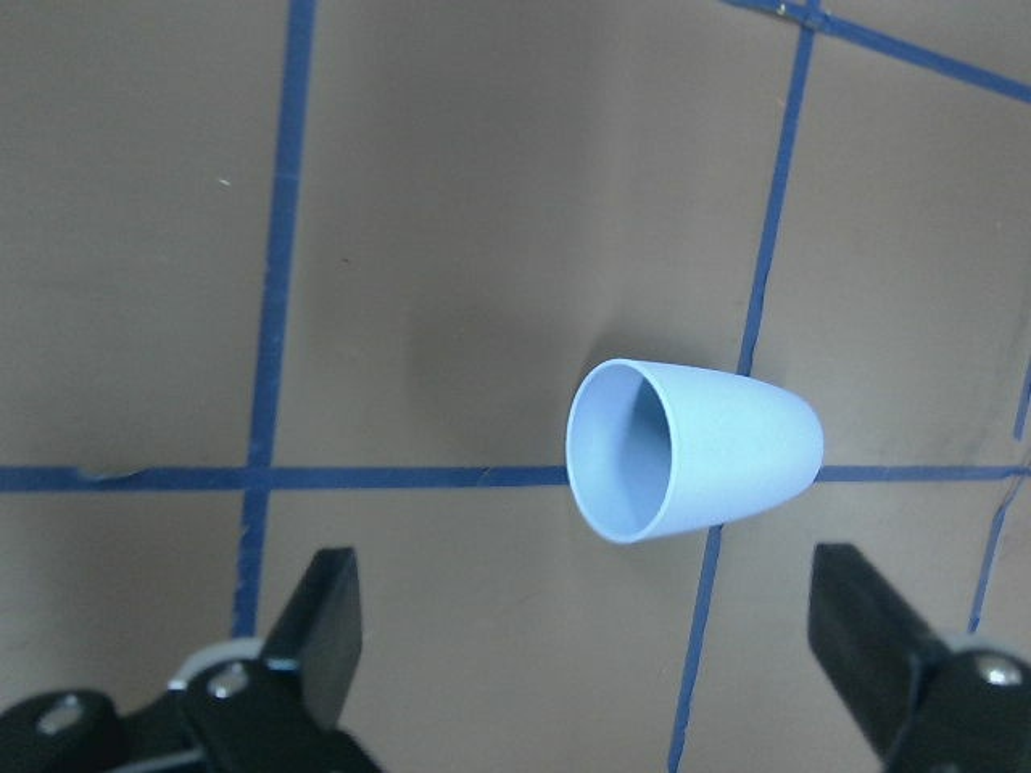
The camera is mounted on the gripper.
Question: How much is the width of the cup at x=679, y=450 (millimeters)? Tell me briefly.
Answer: The width of the cup at x=679, y=450 is 70mm.

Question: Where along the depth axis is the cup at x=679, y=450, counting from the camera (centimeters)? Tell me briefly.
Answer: Looking through the camera, the cup at x=679, y=450 is about 29.7cm away.

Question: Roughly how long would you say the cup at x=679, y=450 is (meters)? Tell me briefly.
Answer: The longest visible dimension of the cup at x=679, y=450 is 0.121m.

